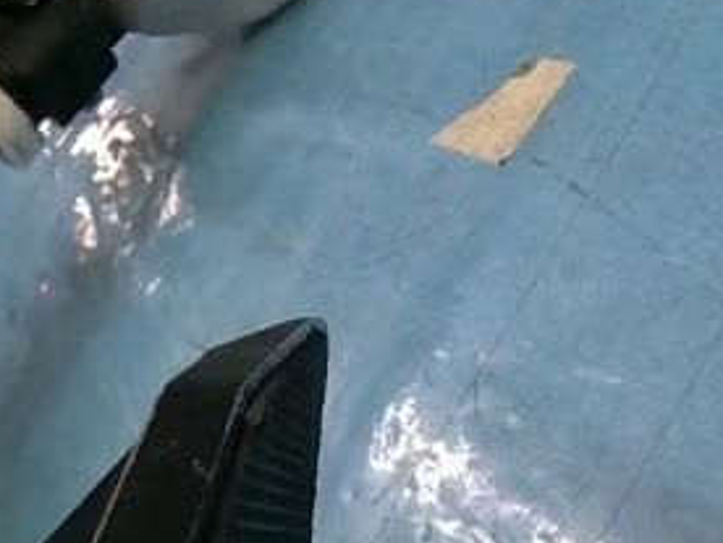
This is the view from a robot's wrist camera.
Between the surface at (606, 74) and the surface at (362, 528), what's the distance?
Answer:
92mm
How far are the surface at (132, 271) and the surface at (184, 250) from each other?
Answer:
27mm
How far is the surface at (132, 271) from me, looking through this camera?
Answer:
300mm
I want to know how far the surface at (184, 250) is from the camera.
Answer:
281mm
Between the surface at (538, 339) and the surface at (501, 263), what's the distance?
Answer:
20mm
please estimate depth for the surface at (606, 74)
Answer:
188mm
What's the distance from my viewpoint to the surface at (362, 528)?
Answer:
180mm
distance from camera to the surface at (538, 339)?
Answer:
169mm
